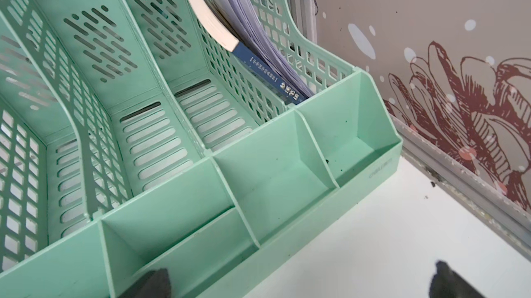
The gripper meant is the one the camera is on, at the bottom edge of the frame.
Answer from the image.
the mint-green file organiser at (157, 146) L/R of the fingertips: left
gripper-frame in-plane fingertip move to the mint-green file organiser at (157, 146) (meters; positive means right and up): [-0.179, -0.091]
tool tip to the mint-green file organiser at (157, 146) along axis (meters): 0.240
